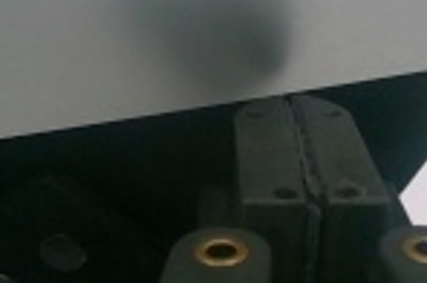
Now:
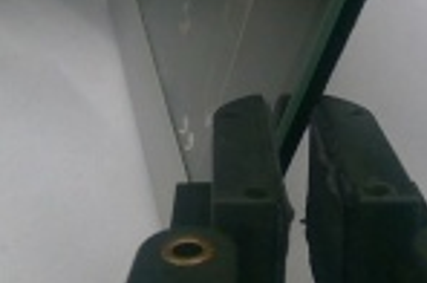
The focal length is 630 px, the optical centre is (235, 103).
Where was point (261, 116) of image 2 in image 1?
on the gripper
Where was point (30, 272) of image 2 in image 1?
out of view
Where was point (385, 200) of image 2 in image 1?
on the gripper
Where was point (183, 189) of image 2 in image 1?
on the gripper
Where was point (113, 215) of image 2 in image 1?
out of view
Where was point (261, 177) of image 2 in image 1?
on the gripper
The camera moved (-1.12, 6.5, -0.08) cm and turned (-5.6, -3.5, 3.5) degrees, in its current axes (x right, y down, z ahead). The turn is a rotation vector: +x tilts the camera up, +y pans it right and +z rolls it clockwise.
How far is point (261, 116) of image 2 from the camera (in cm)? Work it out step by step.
Same point in image 1: it moves with the camera, so can't triangulate
Estimated depth ≈ 9.4 cm
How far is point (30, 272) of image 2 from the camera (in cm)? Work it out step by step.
Same point in image 1: out of view, so can't triangulate
Estimated depth ≈ 16.2 cm
